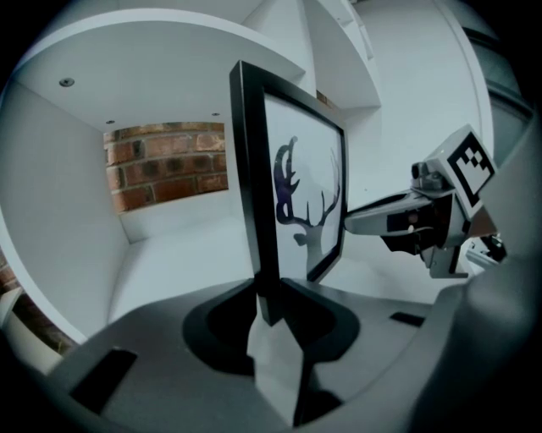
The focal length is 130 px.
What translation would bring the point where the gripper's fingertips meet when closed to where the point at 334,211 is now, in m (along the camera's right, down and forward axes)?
(0.071, -0.060, 0.036)

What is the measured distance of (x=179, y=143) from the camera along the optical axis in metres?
0.265

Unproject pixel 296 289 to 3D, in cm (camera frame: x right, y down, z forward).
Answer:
(1.9, 5.1, 8.0)

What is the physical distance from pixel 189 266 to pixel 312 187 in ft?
0.636

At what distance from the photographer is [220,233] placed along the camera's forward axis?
0.250 metres

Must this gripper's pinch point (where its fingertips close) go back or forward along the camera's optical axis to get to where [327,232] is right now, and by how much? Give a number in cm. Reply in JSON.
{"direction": "forward", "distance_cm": 3.3}

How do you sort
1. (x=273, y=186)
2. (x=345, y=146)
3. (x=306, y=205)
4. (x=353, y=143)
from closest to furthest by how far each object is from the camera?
(x=273, y=186)
(x=306, y=205)
(x=345, y=146)
(x=353, y=143)

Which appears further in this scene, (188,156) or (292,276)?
(188,156)

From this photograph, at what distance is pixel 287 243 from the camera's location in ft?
0.346

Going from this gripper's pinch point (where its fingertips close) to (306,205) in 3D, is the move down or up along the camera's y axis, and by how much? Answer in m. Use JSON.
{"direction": "up", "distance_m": 0.062}

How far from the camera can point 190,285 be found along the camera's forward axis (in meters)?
0.135

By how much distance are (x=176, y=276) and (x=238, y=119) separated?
19.5 centimetres

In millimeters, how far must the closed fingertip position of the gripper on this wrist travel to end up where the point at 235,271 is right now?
82

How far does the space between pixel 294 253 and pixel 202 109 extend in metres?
0.251

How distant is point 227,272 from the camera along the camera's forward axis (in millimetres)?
162

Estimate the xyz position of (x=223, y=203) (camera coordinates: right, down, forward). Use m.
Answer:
(-0.116, -0.032, 0.312)

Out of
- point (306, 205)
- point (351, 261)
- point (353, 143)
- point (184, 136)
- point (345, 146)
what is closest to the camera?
point (306, 205)

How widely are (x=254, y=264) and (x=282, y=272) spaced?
1.15 inches

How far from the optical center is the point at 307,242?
12.1cm

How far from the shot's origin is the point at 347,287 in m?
0.138

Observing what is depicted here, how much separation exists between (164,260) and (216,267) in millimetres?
94

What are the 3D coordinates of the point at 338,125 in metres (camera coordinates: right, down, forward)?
(0.081, -0.107, 0.121)

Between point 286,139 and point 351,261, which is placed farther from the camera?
point 351,261

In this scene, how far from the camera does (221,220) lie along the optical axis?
303mm

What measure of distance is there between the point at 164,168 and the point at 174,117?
0.153 meters

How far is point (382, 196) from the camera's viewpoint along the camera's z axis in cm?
56.0
